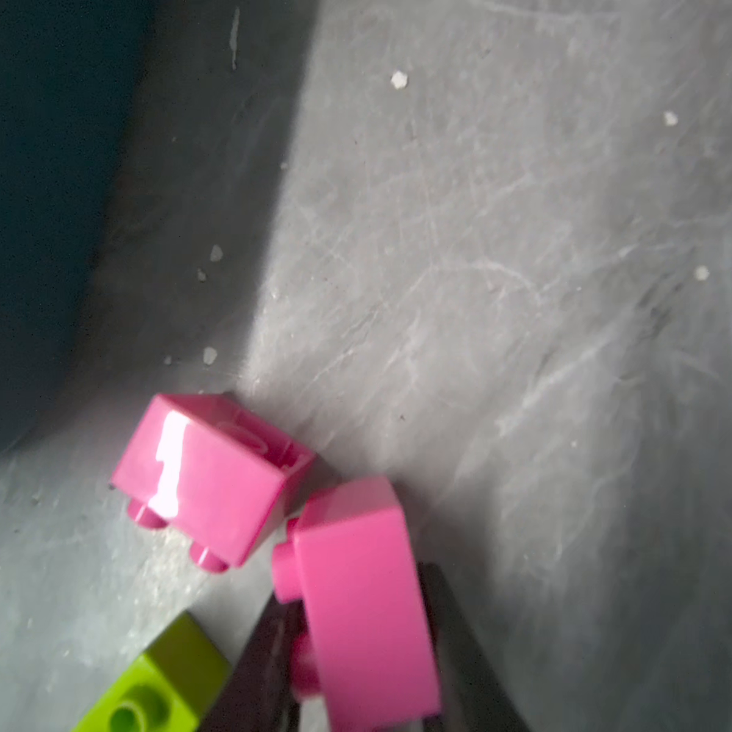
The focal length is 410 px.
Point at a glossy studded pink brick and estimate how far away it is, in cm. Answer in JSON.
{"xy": [212, 471], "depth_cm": 8.1}
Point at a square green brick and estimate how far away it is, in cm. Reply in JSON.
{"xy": [163, 695], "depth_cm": 9.0}
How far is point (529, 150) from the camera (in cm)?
11.3
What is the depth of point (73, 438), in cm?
11.7
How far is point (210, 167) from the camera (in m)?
0.12
